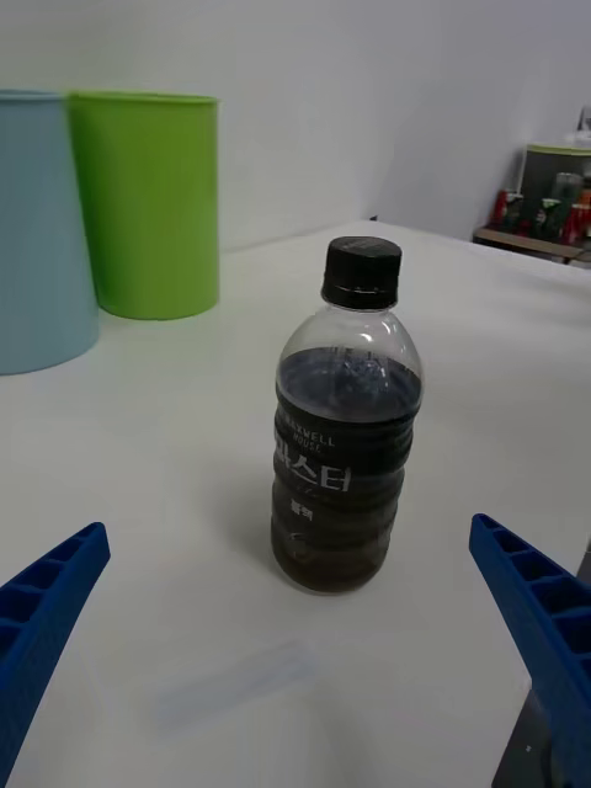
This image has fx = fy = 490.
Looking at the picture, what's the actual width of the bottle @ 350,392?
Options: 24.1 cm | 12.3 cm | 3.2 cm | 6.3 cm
6.3 cm

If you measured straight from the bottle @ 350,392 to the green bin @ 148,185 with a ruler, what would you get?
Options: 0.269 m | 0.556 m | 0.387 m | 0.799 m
0.387 m

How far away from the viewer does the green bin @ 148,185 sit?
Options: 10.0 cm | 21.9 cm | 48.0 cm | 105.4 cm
48.0 cm

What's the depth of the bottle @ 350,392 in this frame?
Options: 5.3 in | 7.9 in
7.9 in

